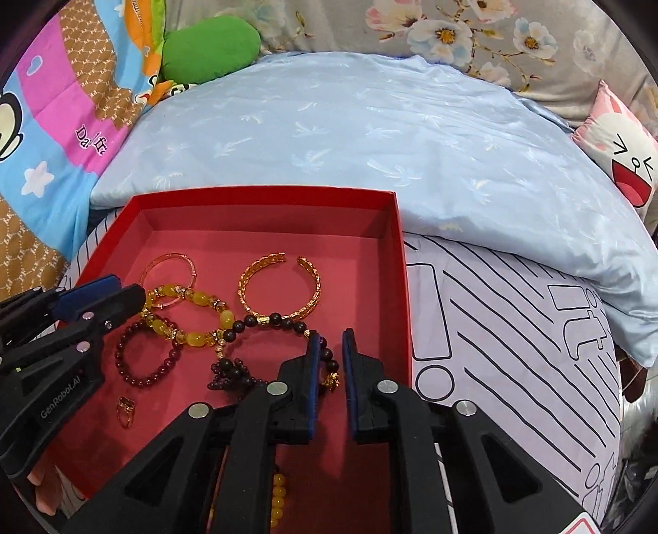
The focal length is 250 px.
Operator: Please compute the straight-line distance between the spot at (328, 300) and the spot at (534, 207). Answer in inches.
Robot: 9.1
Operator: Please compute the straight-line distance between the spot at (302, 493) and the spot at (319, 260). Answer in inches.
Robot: 6.3
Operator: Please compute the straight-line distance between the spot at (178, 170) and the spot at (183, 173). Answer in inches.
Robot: 0.5
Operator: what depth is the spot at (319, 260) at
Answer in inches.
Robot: 7.6
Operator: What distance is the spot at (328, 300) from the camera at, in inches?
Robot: 6.8
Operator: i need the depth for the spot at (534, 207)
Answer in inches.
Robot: 7.7
